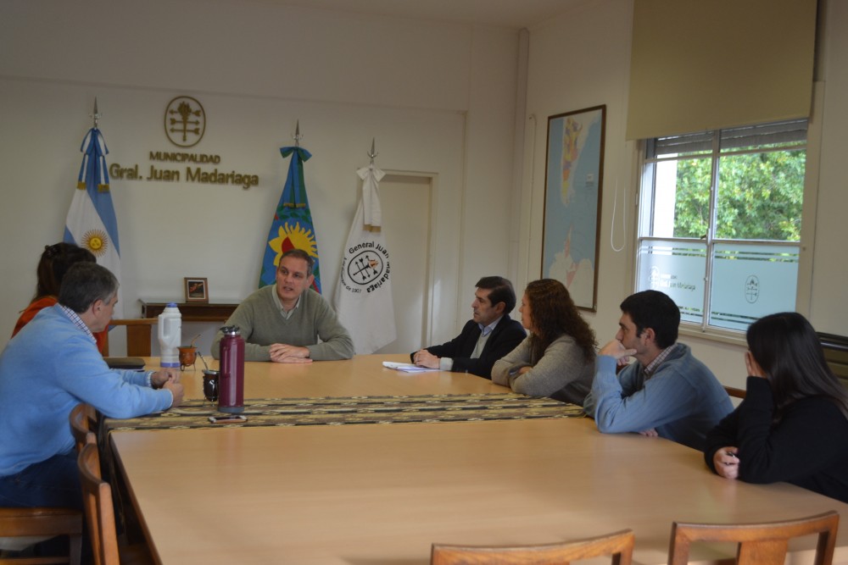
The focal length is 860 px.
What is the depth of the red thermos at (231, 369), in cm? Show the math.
Opposite edges: (232, 325), (230, 413)
Physical size across the view ≈ 28.5 cm
Size in pixels = √((232 − 230)² + (413 − 325)²) = 88 px
Distance from the camera = focal length × physical size / size in pixels = 860 × 28.5 / 88 = 278.5 cm
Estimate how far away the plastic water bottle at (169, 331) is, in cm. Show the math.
Opposite edges: (170, 302), (168, 368)
Physical size across the view ≈ 26.7 cm
Size in pixels = √((170 − 168)² + (368 − 302)²) = 66 px
Distance from the camera = focal length × physical size / size in pixels = 860 × 26.7 / 66 = 347.9 cm
